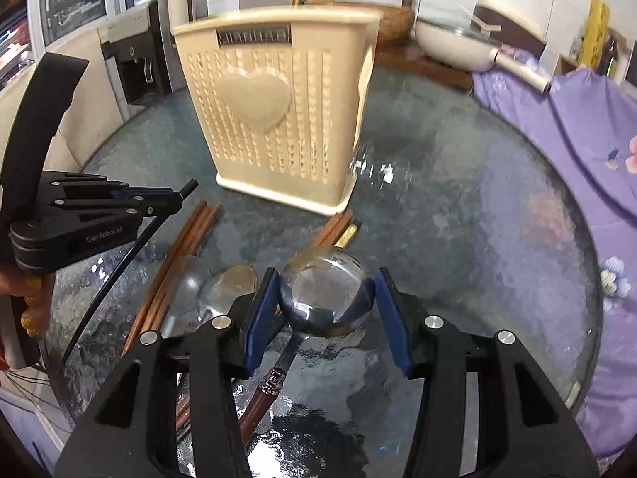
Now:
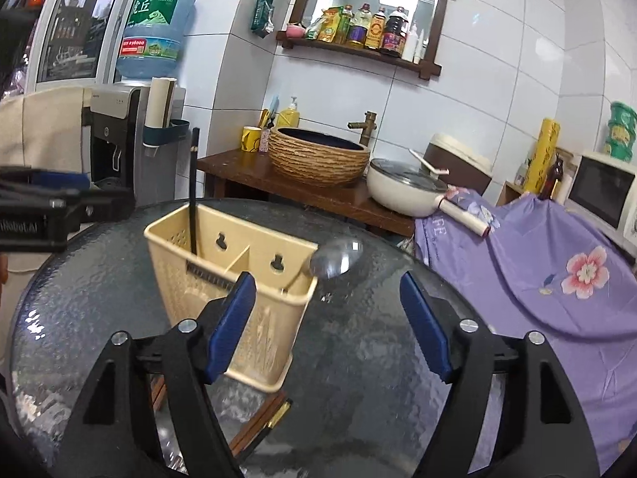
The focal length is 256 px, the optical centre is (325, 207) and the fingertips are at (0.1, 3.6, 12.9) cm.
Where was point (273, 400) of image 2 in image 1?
[339, 219]
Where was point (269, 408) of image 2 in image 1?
[336, 226]
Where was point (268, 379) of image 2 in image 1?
[333, 190]
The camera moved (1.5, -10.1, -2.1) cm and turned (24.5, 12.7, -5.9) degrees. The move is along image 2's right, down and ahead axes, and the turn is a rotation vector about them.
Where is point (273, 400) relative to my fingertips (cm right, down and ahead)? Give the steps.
Match in image 1: (339, 219)
Lens distortion: too large to triangulate
Estimated depth ≈ 20.1 cm
Right of the camera ≈ -5.4 cm
Down from the camera ≈ 19.6 cm
Offset = (right, down, depth) − fingertips = (-5.4, 19.6, 20.1) − (0.1, 3.6, 12.9) = (-5.5, 16.0, 7.2) cm
Would closing now pinch that exact spot? no
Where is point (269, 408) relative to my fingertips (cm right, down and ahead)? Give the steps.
Match in image 1: (336, 226)
Lens distortion: too large to triangulate
Estimated depth ≈ 19.0 cm
Right of the camera ≈ -5.6 cm
Down from the camera ≈ 20.0 cm
Offset = (right, down, depth) − fingertips = (-5.6, 20.0, 19.0) − (0.1, 3.6, 12.9) = (-5.7, 16.4, 6.1) cm
Would closing now pinch that exact spot? no
